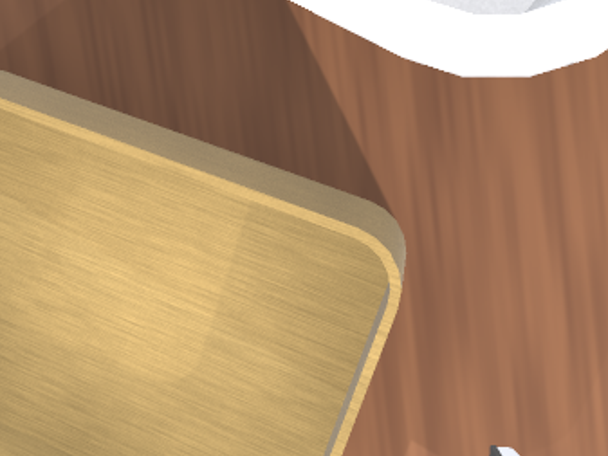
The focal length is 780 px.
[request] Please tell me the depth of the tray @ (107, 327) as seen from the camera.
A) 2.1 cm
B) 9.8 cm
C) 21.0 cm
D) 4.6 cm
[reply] C
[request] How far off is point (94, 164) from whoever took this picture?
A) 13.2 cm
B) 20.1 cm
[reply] B
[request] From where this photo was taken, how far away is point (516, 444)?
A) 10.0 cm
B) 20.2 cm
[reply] B
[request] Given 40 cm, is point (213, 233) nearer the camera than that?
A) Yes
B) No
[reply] A
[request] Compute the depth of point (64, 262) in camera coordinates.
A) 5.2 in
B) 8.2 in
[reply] B
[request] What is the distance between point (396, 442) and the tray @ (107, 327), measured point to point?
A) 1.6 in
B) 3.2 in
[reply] B
